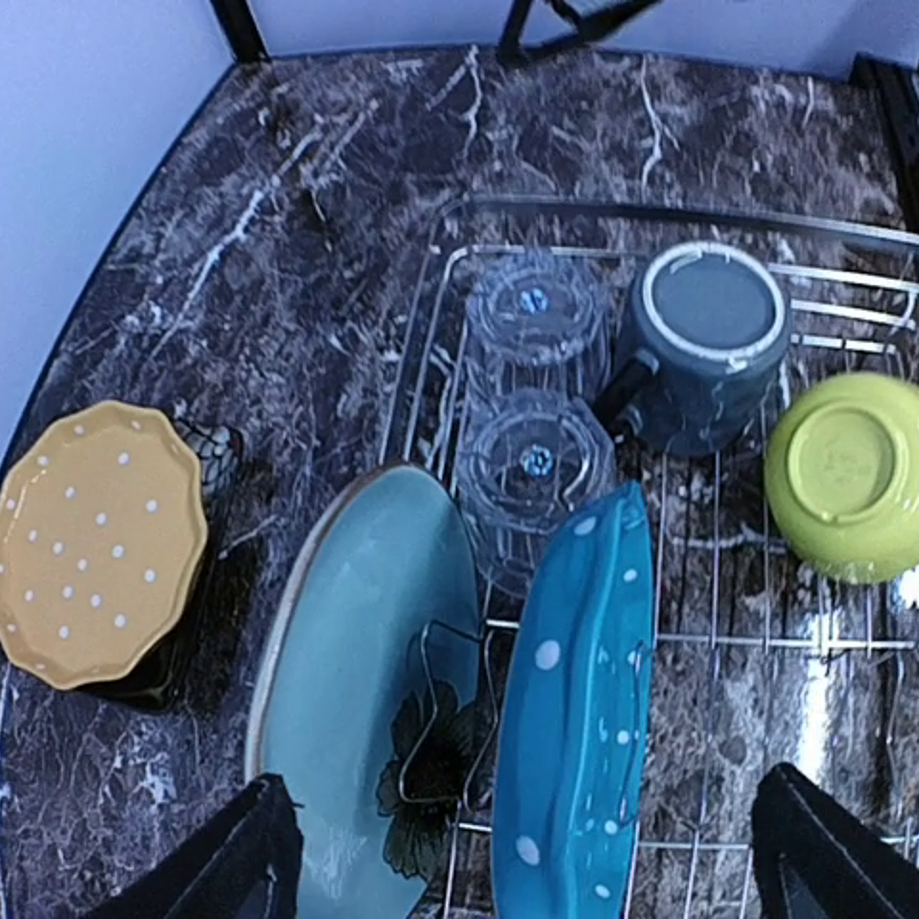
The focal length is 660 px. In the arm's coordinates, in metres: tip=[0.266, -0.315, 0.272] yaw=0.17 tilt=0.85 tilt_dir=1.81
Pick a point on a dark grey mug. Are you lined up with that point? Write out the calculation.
Dark grey mug: pixel (705, 334)
Going straight down, the gripper lands at: (546, 785)
Offset right in the image ≈ 0.076 m
Offset up in the image ≈ 0.186 m
Image right, in the arm's axes = (cos(yaw), sin(yaw)) = (cos(0.17), sin(0.17)) = (0.986, 0.169)
Image up, in the arm's axes = (-sin(yaw), cos(yaw)) = (-0.169, 0.986)
Move = offset right · image right + offset up · image up = 0.076 · (0.986, 0.169) + 0.186 · (-0.169, 0.986) = (0.044, 0.196) m
Target = tip + move = (0.266, -0.315) + (0.044, 0.196) = (0.310, -0.119) m
Distance to move = √(0.044² + 0.196²) = 0.201 m
Lined up (within 0.02 m)? 0.201 ≥ 0.02, so no
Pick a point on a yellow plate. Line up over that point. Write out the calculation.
Yellow plate: pixel (96, 535)
Going straight down, the gripper lands at: (546, 785)
Offset right in the image ≈ -0.301 m
Offset up in the image ≈ 0.127 m
Image right, in the arm's axes = (cos(yaw), sin(yaw)) = (cos(0.17), sin(0.17)) = (0.986, 0.169)
Image up, in the arm's axes = (-sin(yaw), cos(yaw)) = (-0.169, 0.986)
Move = offset right · image right + offset up · image up = -0.301 · (0.986, 0.169) + 0.127 · (-0.169, 0.986) = (-0.318, 0.074) m
Target = tip + move = (0.266, -0.315) + (-0.318, 0.074) = (-0.052, -0.241) m
Distance to move = √((-0.318)² + 0.074²) = 0.326 m
Lined up already (within 0.02 m)? 0.326 ≥ 0.02, so no
